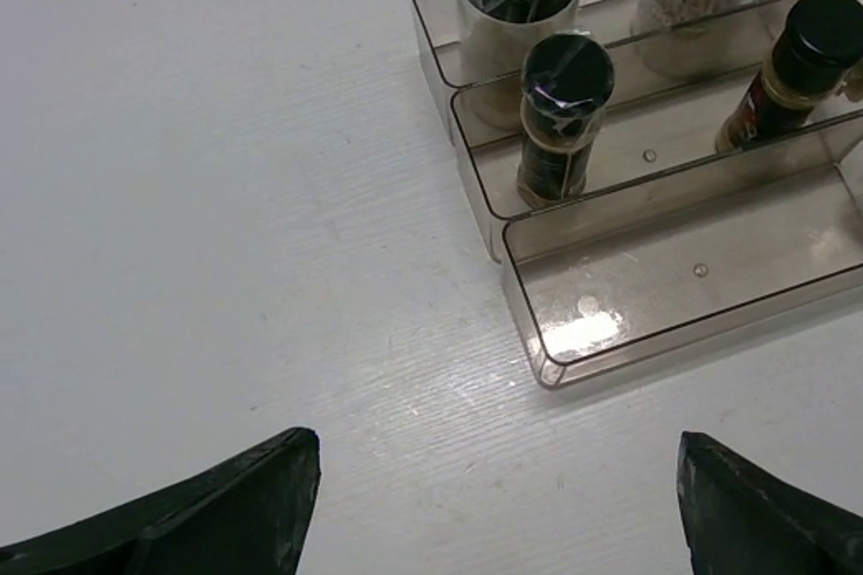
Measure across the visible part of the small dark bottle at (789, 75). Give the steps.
Real size ≈ 3.4 cm
Endpoints: (766, 62), (826, 97)
Size in the image = √((826 - 766)² + (97 - 62)²) = 69 px
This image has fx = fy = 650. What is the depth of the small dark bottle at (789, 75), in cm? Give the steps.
Distance from the camera = focal length × real size / size in the image = 650 × 3.4 / 69 = 32.0 cm
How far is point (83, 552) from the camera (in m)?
0.079
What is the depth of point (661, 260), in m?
0.384
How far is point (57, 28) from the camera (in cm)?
40.4
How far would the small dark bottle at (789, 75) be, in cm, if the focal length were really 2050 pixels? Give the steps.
Distance from the camera = focal length × real size / size in the image = 2050 × 3.4 / 69 = 101.0 cm
